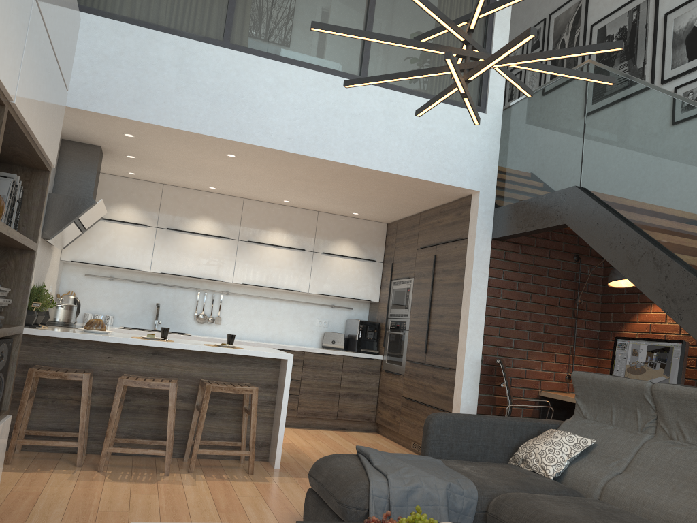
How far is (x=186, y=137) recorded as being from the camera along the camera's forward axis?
15.2 feet

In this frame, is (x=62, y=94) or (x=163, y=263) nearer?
(x=62, y=94)

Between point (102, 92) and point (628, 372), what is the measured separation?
4.59m

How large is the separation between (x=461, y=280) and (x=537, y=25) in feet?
12.3

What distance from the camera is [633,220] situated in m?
3.77

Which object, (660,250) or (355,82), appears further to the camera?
(660,250)

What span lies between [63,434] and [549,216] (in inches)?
151

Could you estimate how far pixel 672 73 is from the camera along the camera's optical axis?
5.12m

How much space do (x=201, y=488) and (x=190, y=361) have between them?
108cm

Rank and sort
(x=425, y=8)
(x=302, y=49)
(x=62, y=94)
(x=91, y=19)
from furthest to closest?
(x=302, y=49)
(x=91, y=19)
(x=62, y=94)
(x=425, y=8)

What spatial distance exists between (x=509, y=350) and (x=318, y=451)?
189cm

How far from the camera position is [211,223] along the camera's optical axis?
653 centimetres

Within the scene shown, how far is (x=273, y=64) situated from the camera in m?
4.72

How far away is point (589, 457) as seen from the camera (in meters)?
3.37

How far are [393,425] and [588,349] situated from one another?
2082 mm

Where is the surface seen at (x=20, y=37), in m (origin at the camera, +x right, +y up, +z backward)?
(-1.07, 0.73, -1.97)

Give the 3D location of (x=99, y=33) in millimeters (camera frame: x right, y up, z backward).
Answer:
(-1781, 1630, -4320)

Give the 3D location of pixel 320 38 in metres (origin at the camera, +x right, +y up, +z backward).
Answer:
(-0.23, 1.82, -4.92)

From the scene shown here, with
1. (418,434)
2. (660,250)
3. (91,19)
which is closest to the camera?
(660,250)

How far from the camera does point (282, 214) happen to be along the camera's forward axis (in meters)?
6.79

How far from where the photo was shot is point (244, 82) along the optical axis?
4638 millimetres

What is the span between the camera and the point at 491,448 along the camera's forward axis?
3.62 metres
